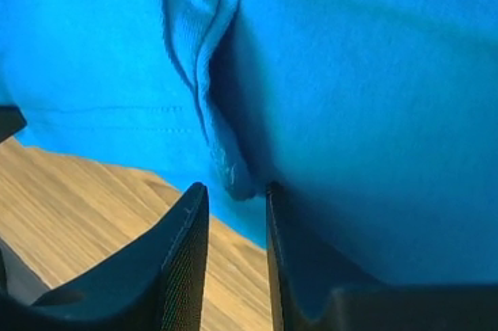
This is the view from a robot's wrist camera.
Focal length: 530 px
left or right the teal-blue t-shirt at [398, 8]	Right.
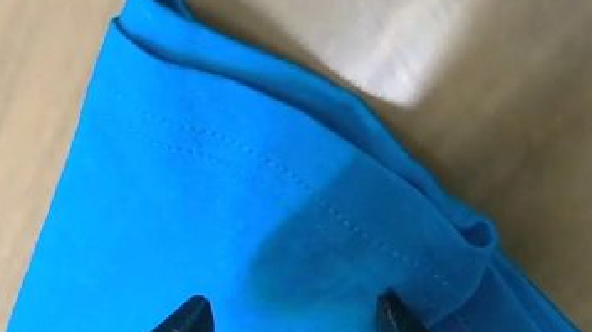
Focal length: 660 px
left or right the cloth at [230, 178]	Left.
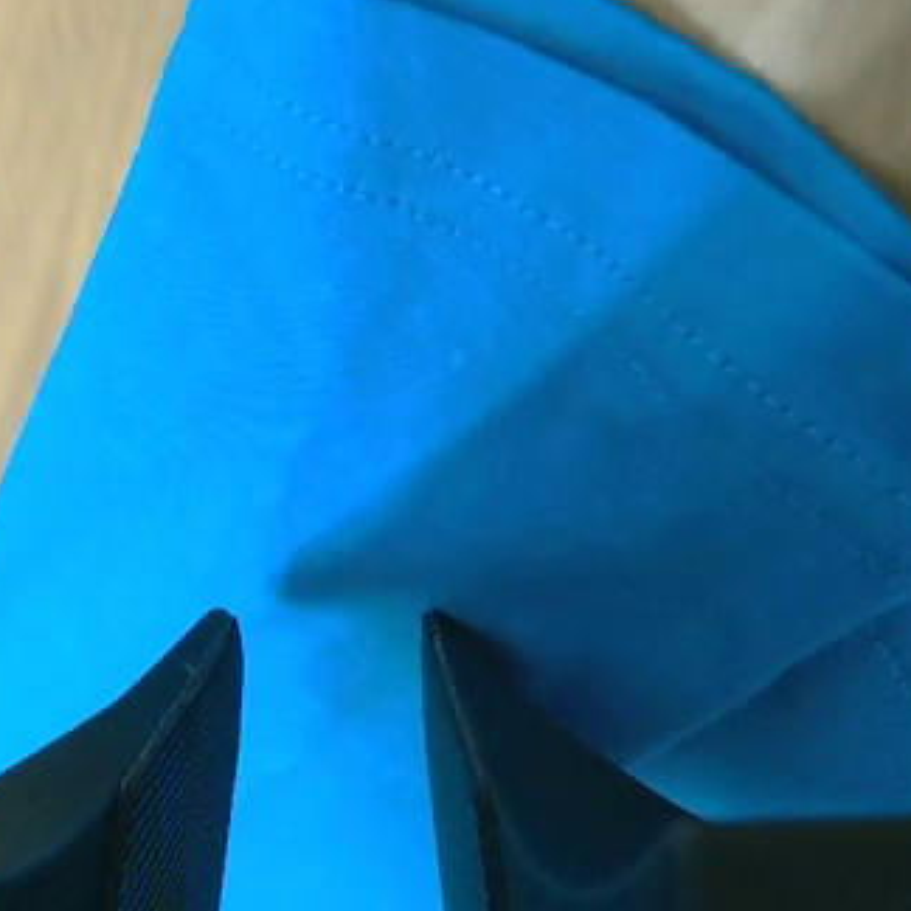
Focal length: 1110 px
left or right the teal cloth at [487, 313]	Right.
